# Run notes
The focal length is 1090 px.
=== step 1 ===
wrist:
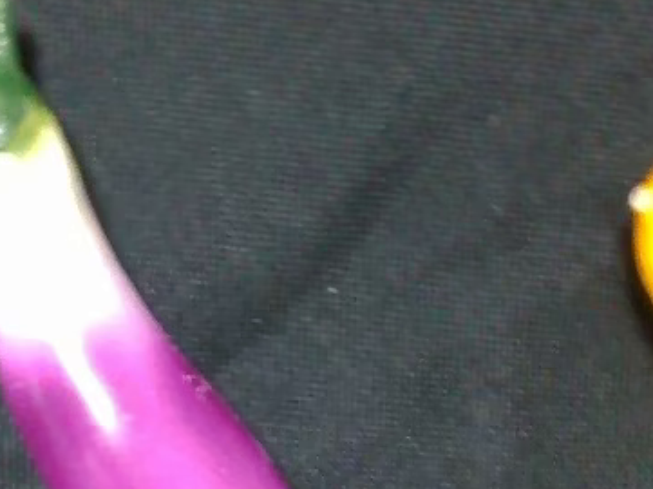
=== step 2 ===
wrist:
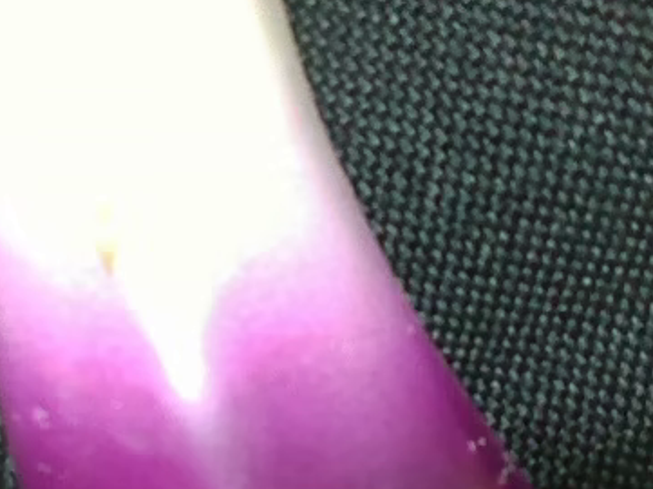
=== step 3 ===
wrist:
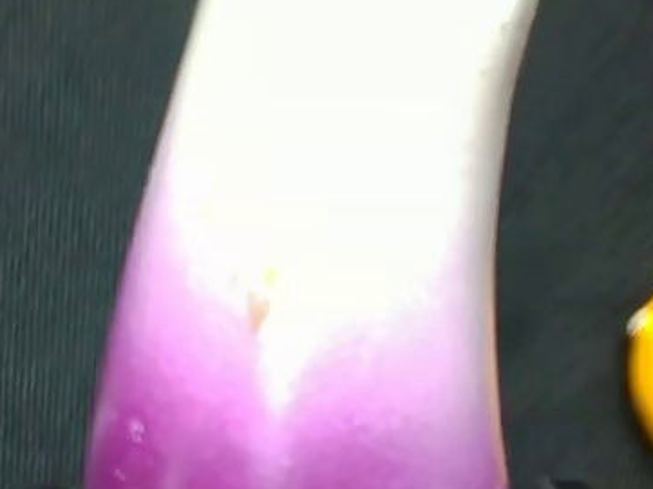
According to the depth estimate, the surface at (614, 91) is 11.4 inches from the camera.
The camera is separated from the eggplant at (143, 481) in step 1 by 9.2 inches.
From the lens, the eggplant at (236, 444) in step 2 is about 3.5 inches away.
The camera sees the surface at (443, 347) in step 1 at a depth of 11.3 inches.
